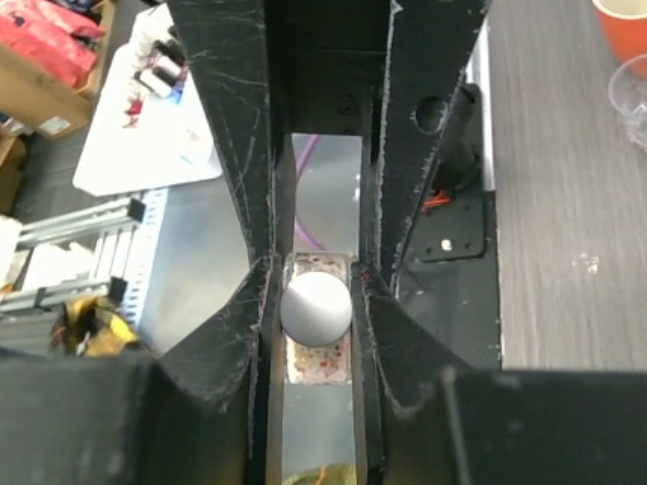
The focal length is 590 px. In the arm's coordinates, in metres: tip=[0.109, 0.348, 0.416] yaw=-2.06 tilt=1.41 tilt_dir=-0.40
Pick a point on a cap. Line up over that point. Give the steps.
Cap: pixel (316, 310)
Going straight down, the gripper lands at: (576, 447)
Gap right in the image ~ 0.011 m, after correcting for the viewing angle (in raw pixels, the point is left of the landing spot)
Gap up in the image ~ -0.018 m, after correcting for the viewing angle (in raw pixels, the point is above the landing spot)
Image right, in the arm's axes = (cos(yaw), sin(yaw)) = (cos(-2.06), sin(-2.06)) = (-0.470, -0.883)
Image up, in the arm's axes = (-sin(yaw), cos(yaw)) = (0.883, -0.470)
Move = gap right * image right + gap up * image up = 0.011 * (-0.470, -0.883) + (-0.018) * (0.883, -0.470) = (-0.021, -0.001) m
Target = tip + move = (0.109, 0.348) + (-0.021, -0.001) = (0.088, 0.347) m
Distance to move = sqrt((-0.021)**2 + (-0.001)**2) = 0.021 m
Lined up to begin with (within 0.02 m)? 0.021 >= 0.02, so no
